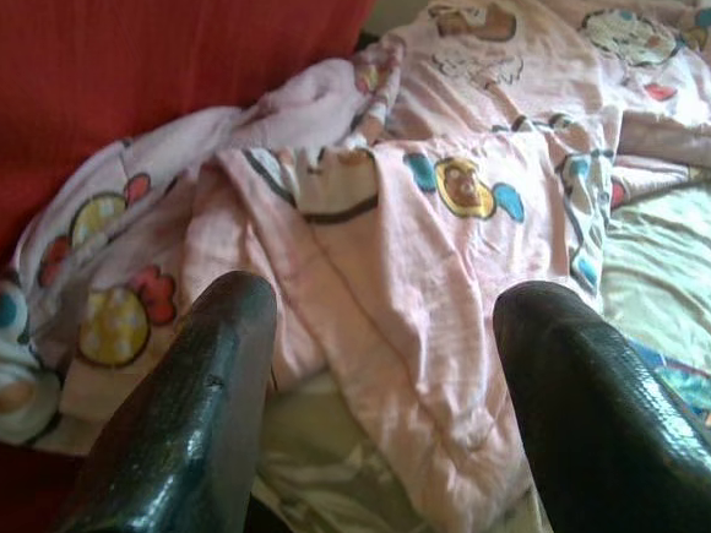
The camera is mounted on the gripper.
Prompt: Estimate depth: the spot at (297, 135). Use mm.
Response: 533

Prompt: Between the spot at (27, 407) and the spot at (546, 477), what's closest to the camera?
Response: spot at (546, 477)

Prompt: Compute the depth of the spot at (209, 257) in camera coordinates. Use mm.
Response: 419

Prompt: how far away is the spot at (267, 249) from the camera in this shot
Use mm.
Response: 440

Prompt: What's the camera depth reading for the spot at (81, 234)? Use mm.
Response: 437

